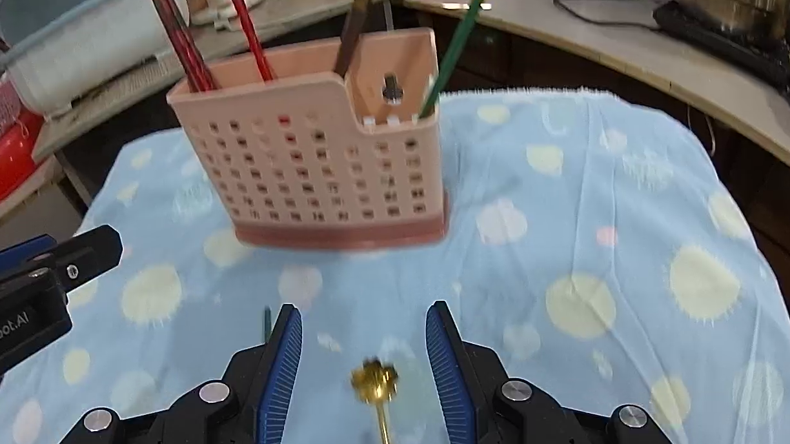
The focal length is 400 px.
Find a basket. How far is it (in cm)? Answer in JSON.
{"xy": [312, 161], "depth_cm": 26.6}
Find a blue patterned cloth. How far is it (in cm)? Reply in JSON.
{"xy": [598, 253], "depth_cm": 26.4}
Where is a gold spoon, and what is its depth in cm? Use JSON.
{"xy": [372, 382], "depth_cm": 23.0}
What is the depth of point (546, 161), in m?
0.33
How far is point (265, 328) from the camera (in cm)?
27.7
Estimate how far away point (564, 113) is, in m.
0.37
